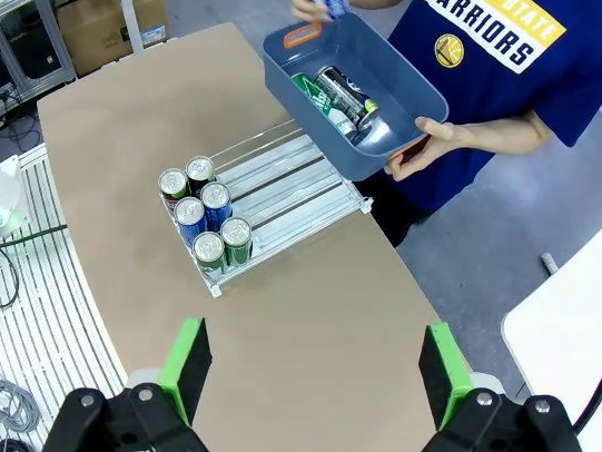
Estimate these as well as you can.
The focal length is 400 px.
d_depth(the dispenser seen at (288, 170), the tub seen at (398, 88)) (cm) = 22.5
d_depth(the point at (263, 101), the black can seen at (343, 98)) (cm) = 30.6
d_depth(the point at (81, 365), the point at (378, 118)) (cm) = 12.0
d_depth(the point at (60, 92), the point at (339, 331)) (cm) = 13.3
